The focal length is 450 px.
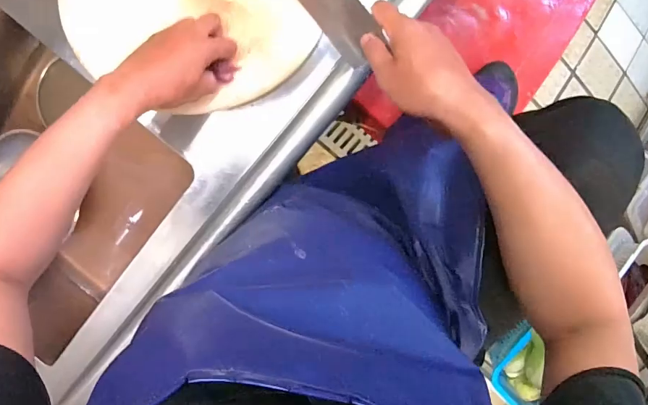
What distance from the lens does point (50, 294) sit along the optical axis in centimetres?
83.8

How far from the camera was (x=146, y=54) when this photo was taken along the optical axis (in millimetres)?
408

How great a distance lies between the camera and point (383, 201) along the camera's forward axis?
1.759 feet

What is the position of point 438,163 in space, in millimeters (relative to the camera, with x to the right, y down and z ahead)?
(132, -43, 502)

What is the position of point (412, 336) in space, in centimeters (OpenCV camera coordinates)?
(6.8, 9.8, 31.7)

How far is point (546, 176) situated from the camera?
0.340m

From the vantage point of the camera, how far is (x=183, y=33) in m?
0.437

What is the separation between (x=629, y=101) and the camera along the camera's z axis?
1427mm

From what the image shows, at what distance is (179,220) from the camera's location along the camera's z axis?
0.649m

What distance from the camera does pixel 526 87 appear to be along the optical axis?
85.9 cm

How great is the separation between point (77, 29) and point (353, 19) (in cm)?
35.2

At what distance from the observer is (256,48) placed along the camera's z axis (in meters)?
0.512

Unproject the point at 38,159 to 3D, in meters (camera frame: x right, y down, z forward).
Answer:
(-0.245, -0.036, 0.329)
